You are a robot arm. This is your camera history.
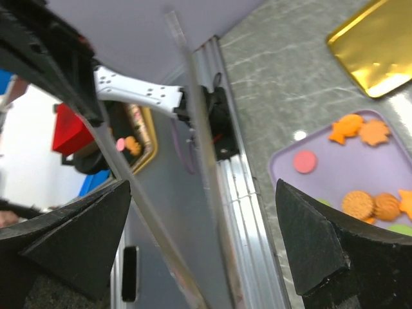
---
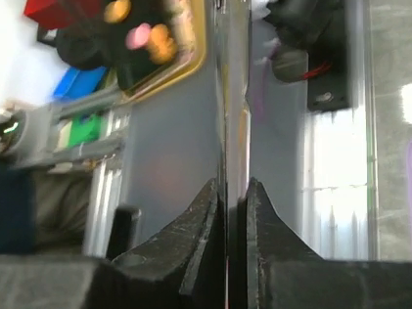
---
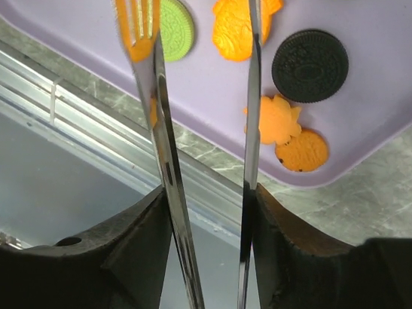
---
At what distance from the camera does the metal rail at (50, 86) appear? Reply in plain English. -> The metal rail at (50, 86) is at a depth of 28.7 cm.
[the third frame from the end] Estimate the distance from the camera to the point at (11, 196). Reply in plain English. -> The photo places the point at (11, 196) at a depth of 179.0 cm.
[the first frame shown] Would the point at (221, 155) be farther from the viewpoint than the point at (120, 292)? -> no
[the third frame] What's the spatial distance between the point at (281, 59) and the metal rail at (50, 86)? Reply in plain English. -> The point at (281, 59) and the metal rail at (50, 86) are 22.1 cm apart.
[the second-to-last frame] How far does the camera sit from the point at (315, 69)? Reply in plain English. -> The depth at the point at (315, 69) is 52.9 cm.
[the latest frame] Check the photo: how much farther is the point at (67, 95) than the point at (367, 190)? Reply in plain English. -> The point at (67, 95) is farther from the camera than the point at (367, 190) by 4.4 cm.
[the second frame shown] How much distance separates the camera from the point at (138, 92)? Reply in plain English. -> Measured from the camera, the point at (138, 92) is 77.4 cm away.
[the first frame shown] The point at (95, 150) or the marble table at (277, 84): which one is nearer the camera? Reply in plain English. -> Checking the point at (95, 150) against the marble table at (277, 84), the one with less depth is the marble table at (277, 84).
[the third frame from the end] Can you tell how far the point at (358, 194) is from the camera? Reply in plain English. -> The depth at the point at (358, 194) is 40.2 cm.
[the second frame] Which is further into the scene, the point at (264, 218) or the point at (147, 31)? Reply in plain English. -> Comparing the point at (147, 31) and the point at (264, 218), the more distant object is the point at (147, 31).
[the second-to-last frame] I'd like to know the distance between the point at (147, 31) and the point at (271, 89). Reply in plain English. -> The distance of the point at (147, 31) from the point at (271, 89) is about 31.3 cm.
